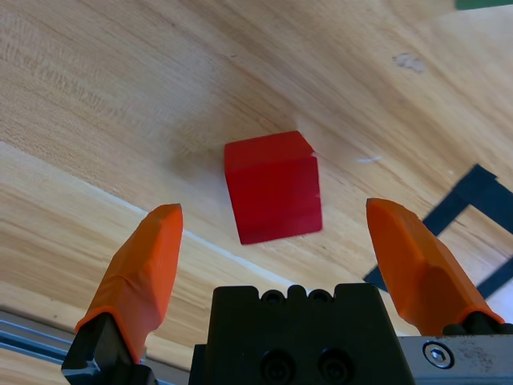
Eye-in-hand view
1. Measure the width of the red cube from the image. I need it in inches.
1.5
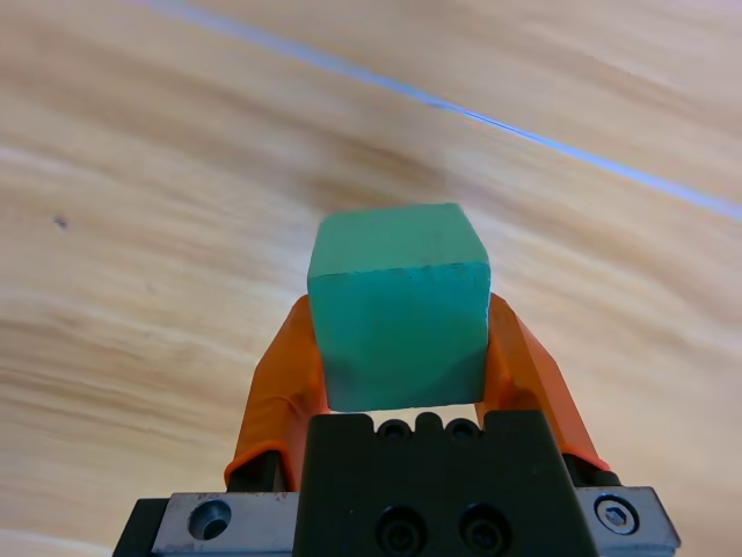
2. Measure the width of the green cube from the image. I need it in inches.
1.5
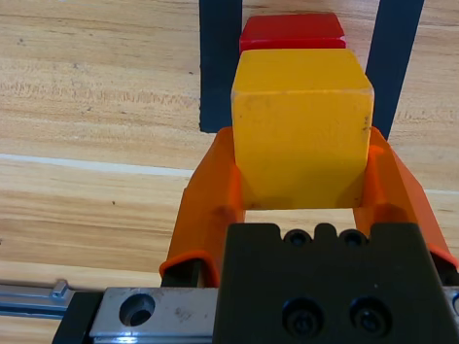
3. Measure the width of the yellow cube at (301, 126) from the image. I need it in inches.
1.5
